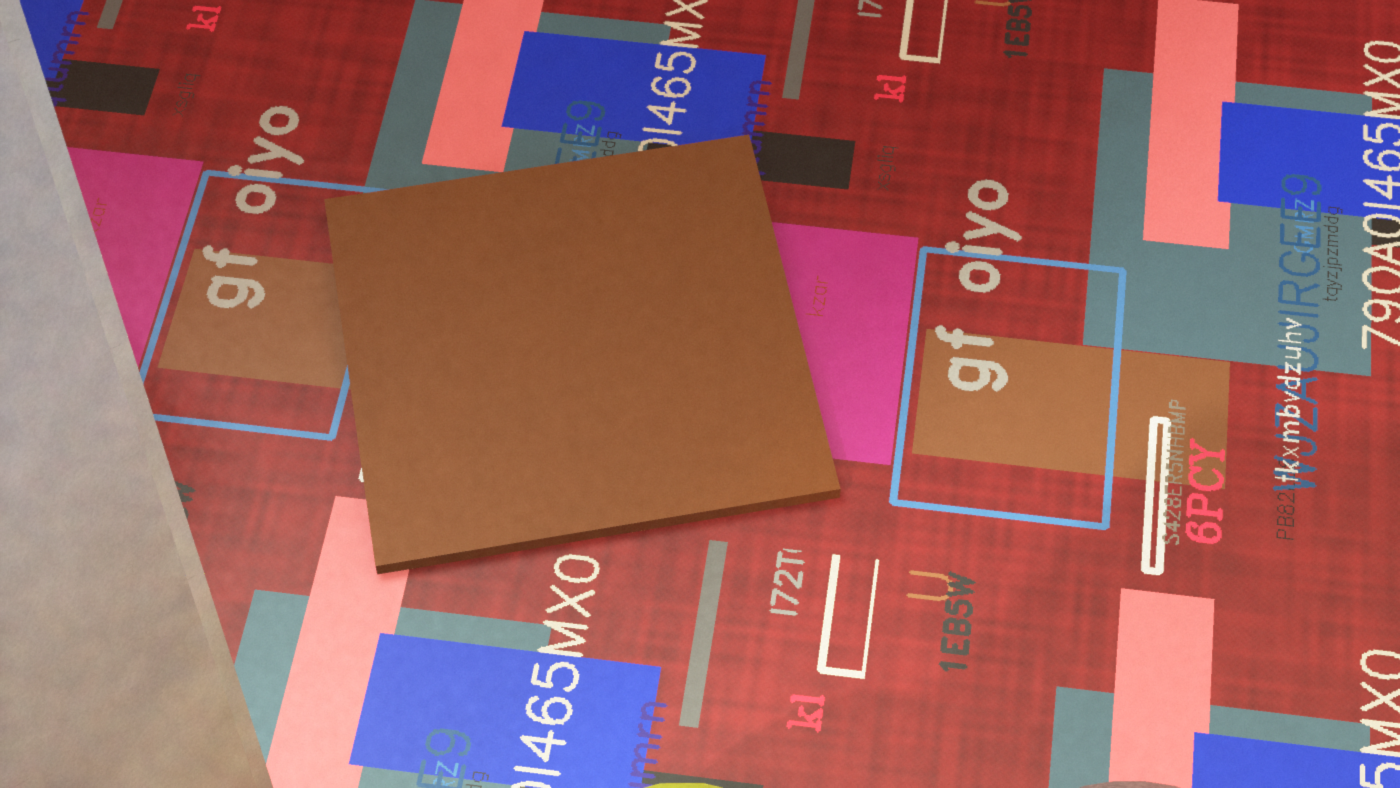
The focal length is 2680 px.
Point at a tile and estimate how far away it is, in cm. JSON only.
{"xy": [573, 354], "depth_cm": 60.9}
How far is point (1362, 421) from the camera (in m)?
0.601
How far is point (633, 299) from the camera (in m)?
0.617
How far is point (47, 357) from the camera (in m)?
0.389
